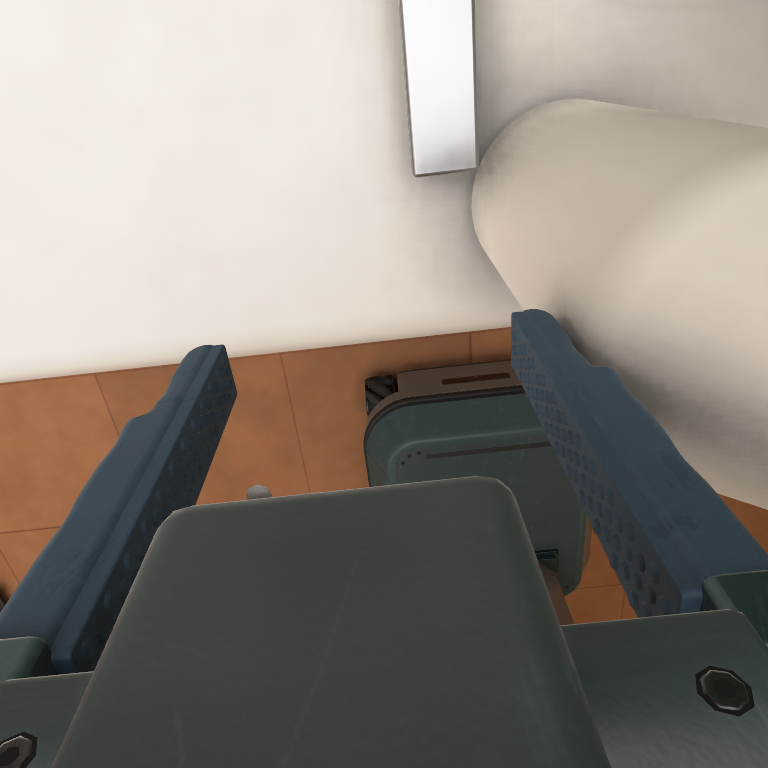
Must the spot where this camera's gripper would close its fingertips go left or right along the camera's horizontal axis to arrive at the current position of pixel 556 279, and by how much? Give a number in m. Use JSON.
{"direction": "right", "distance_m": 0.053}

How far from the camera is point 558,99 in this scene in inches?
10.92

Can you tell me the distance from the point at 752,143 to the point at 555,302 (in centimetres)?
5.8

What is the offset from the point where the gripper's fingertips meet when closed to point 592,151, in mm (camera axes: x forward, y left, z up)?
(12, -69, 63)

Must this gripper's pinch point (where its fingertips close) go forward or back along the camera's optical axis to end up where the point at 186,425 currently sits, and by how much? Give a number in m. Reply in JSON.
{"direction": "back", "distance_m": 0.040}

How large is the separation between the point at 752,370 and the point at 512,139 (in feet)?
0.593

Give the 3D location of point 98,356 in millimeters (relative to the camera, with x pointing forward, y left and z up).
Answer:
(336, 165, 16)

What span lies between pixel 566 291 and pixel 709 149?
0.045 meters

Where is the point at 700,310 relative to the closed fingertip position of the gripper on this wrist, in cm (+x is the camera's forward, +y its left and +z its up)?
(-5.1, -6.8, 0.6)

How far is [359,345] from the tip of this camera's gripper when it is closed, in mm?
1117

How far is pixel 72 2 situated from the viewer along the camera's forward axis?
0.829 feet

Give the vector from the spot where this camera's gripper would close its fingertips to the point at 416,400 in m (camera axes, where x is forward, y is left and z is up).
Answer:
(0.976, -0.068, -0.041)

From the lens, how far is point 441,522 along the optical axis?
0.150 ft

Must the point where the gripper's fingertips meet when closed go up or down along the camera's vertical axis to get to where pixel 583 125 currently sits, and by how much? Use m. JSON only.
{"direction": "up", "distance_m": 0.083}

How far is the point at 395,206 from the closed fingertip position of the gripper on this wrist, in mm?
155

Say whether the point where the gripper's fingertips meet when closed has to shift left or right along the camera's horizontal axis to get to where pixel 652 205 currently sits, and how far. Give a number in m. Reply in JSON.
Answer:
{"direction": "right", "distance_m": 0.065}

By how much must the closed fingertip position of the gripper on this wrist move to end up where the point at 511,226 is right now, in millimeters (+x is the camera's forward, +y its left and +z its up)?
(47, -51, 50)

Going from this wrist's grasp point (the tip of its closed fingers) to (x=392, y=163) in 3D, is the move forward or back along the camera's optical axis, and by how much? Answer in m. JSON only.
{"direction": "forward", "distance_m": 0.120}

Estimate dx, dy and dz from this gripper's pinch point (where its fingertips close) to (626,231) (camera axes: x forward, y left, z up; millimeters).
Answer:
(-32, -61, 27)

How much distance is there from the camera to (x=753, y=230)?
115mm
